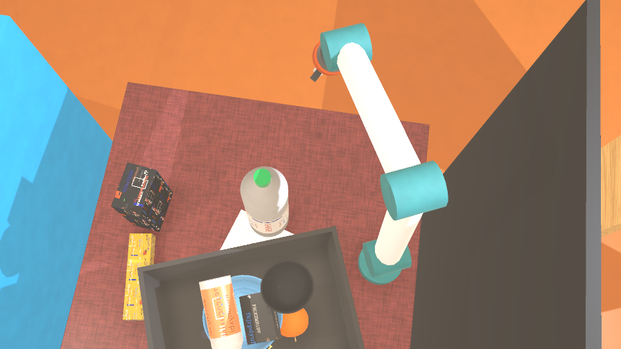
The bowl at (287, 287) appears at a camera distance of 1.161 meters.
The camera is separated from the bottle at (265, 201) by 1.071 meters.
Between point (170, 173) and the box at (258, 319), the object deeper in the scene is point (170, 173).
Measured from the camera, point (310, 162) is 1.368 meters away.
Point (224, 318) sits 1.111 meters from the camera.
